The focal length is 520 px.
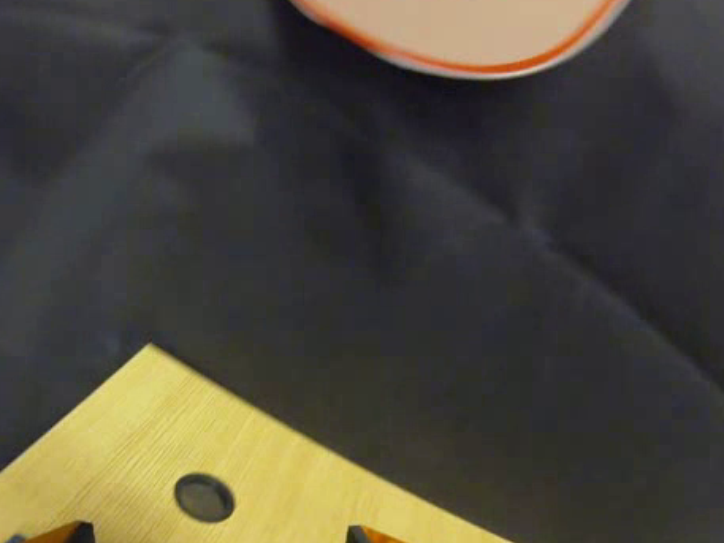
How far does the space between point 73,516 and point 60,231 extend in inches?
12.34

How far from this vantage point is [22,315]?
0.468 meters

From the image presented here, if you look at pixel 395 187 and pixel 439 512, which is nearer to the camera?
pixel 395 187

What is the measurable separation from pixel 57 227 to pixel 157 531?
1.152 ft

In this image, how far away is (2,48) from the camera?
339 millimetres

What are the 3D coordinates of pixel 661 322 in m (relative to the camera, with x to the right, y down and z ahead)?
(0.249, 0.036, 0.361)

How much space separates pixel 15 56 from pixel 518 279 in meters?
0.483

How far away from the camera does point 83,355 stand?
50.7cm

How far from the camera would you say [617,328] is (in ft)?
1.231

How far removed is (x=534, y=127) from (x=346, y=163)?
0.477ft

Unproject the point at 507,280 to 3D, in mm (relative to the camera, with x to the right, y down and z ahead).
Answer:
(114, 6, 384)

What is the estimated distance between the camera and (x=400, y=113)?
0.357 metres

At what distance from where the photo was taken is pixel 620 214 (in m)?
0.340

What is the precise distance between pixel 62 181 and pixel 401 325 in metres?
0.346

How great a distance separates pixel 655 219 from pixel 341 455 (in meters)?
0.424

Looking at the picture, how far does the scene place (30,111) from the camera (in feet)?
1.231

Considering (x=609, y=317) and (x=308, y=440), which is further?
(x=308, y=440)

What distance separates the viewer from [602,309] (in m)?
0.372

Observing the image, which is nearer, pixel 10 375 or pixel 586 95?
pixel 586 95

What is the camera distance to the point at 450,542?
0.507 metres

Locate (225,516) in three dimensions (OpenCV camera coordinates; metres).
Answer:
(-0.121, 0.270, 0.424)
